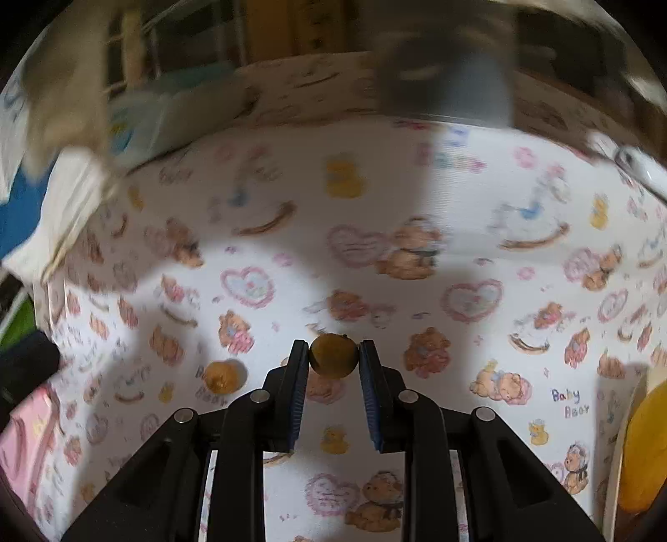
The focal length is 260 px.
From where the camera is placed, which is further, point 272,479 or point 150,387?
point 150,387

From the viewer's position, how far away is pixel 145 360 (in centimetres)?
17.6

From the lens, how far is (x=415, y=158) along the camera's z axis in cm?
8.5

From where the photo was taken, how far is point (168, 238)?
0.14 meters

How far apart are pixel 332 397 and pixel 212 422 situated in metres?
0.09

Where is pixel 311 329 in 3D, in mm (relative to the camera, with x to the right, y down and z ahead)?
(-14, 30, 157)

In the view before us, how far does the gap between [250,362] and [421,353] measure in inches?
4.55

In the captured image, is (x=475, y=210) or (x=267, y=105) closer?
(x=475, y=210)

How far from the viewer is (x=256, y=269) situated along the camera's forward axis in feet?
0.46

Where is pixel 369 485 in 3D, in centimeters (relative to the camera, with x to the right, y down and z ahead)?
(1.9, 10.8, 10.3)

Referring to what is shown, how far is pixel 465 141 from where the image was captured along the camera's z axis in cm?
7.8

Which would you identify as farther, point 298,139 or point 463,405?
point 463,405

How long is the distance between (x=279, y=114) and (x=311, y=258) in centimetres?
12.1

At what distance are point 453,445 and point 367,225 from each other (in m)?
0.09

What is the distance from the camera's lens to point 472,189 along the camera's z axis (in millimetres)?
86

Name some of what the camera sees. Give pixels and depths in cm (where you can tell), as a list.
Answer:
- larger fruit (644, 450)
- printed cloth (417, 200): 9.5 cm

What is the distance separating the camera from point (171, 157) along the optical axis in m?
0.11

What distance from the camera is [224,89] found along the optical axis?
13.3 centimetres
